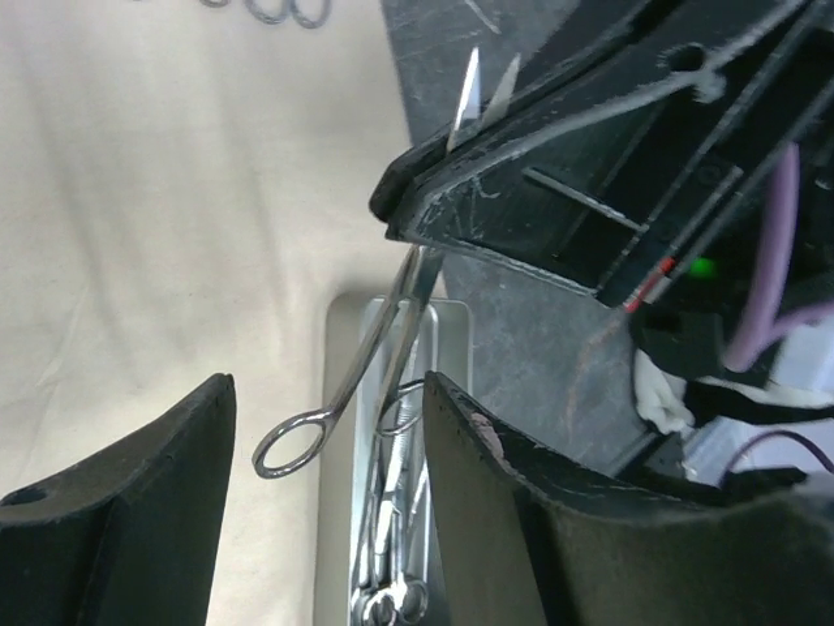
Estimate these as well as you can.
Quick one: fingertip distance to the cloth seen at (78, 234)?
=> Distance is 14.0 centimetres.
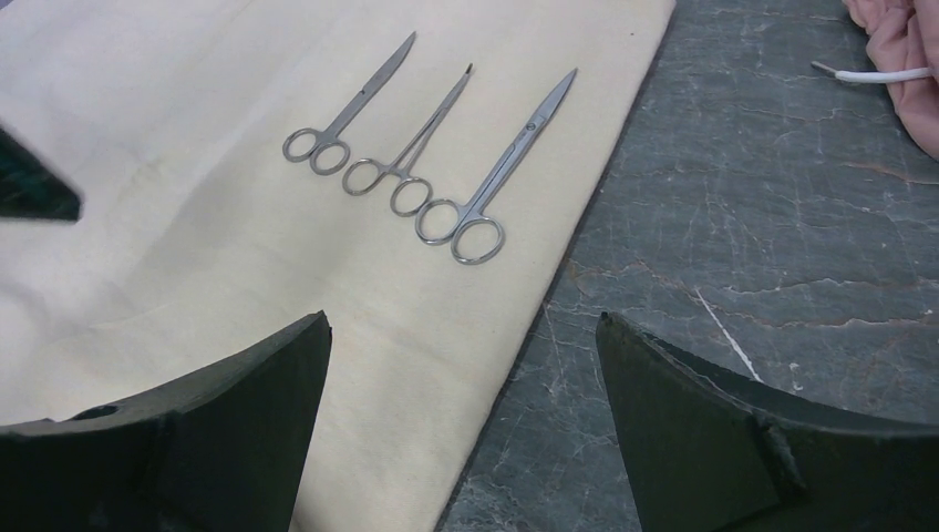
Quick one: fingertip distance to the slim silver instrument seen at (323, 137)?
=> Distance is 22.8 centimetres.
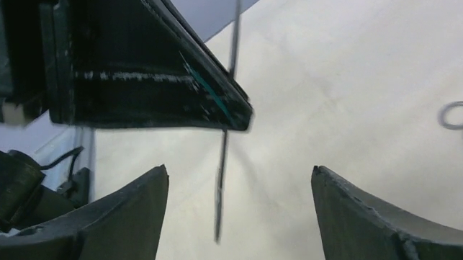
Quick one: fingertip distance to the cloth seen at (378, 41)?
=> Distance is 27.8 centimetres.
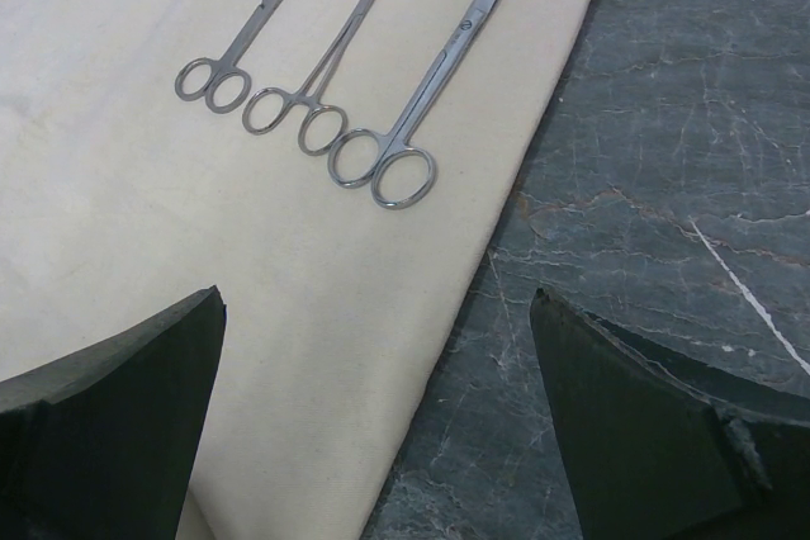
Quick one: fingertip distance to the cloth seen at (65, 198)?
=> Distance is 24.1 centimetres.
